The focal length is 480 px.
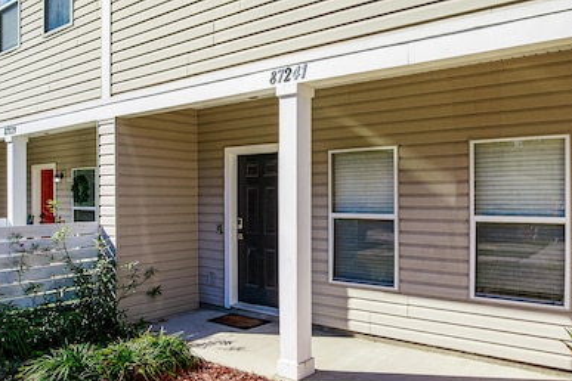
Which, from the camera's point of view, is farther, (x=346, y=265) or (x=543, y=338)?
(x=346, y=265)

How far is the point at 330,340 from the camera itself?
17.0 feet

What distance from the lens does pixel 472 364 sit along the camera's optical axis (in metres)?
4.18

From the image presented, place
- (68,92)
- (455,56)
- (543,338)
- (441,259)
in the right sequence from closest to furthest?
(455,56), (543,338), (441,259), (68,92)

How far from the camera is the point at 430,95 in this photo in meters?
4.69

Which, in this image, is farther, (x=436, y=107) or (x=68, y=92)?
(x=68, y=92)

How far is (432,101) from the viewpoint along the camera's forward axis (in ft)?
15.3

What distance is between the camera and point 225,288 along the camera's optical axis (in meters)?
6.64

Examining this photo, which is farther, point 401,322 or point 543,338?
point 401,322

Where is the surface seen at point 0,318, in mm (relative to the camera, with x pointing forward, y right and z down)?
(5494, -2934, 1349)

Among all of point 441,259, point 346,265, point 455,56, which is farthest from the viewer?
point 346,265

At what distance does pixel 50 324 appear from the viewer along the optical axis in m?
5.62

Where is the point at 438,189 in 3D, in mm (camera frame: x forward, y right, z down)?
(4616, 1518, -8)

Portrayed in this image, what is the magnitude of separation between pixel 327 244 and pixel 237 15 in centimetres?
262

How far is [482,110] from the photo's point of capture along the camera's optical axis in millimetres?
4315

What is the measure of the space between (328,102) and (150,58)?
2122mm

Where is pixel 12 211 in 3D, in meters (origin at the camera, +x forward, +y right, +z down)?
(8.04, -4.09, 0.34)

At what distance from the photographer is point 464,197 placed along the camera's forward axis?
4.42 m

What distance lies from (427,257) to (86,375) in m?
3.16

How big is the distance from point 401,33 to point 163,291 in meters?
4.55

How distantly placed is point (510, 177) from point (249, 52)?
273cm

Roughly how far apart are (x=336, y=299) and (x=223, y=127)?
2.82m

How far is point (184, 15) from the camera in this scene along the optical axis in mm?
5537
